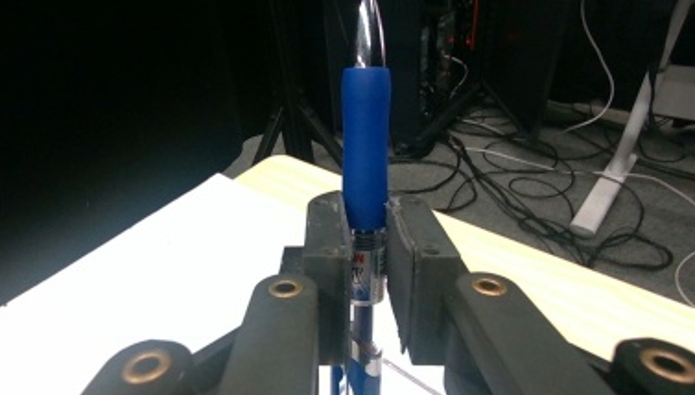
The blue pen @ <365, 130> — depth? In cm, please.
9.6 cm

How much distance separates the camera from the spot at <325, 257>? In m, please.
0.074 m

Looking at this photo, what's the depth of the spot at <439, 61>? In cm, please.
160.6 cm

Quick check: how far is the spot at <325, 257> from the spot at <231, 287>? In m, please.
0.293 m

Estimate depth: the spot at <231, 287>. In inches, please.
13.5 in

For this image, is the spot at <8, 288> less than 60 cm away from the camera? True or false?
True

